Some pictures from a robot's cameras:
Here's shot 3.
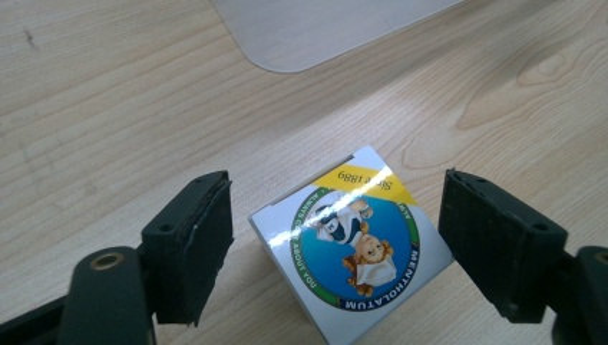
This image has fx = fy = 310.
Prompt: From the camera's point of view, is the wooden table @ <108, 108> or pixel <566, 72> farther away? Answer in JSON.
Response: {"value": "pixel <566, 72>"}

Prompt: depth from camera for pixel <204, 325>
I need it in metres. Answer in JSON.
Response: {"value_m": 0.132}

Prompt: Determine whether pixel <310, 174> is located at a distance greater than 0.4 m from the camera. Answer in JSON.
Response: {"value": false}

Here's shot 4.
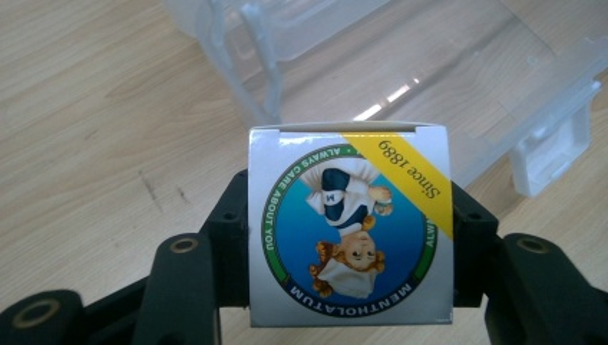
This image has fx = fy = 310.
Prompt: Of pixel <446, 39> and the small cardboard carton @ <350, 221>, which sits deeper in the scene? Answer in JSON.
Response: {"value": "pixel <446, 39>"}

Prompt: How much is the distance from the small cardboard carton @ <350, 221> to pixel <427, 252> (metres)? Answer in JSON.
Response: {"value_m": 0.020}

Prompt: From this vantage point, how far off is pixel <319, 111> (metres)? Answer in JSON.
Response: {"value_m": 0.284}

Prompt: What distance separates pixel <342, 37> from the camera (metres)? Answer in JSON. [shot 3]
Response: {"value_m": 0.190}

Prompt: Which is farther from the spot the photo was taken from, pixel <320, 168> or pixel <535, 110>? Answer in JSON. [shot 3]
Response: {"value": "pixel <535, 110>"}

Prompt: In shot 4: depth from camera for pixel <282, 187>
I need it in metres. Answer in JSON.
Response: {"value_m": 0.077}

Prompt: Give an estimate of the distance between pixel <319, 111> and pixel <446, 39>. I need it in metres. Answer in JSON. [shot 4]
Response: {"value_m": 0.158}

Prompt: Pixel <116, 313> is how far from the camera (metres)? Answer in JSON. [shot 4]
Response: {"value_m": 0.065}

